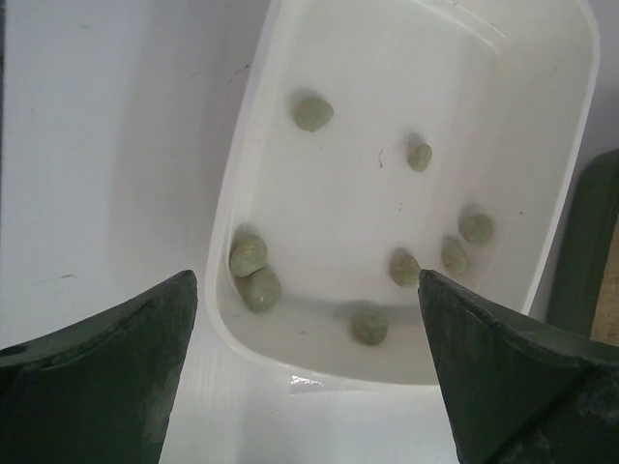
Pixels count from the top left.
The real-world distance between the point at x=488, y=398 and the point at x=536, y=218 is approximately 29.3 centimetres.
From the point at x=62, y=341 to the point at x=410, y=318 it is 34.7 centimetres.
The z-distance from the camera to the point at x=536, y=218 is 33.3 centimetres.
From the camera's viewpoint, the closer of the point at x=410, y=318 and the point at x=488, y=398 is the point at x=488, y=398.
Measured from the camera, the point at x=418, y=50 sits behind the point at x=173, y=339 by 23.0 centimetres.
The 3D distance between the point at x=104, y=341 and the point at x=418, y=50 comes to 36.5 centimetres.
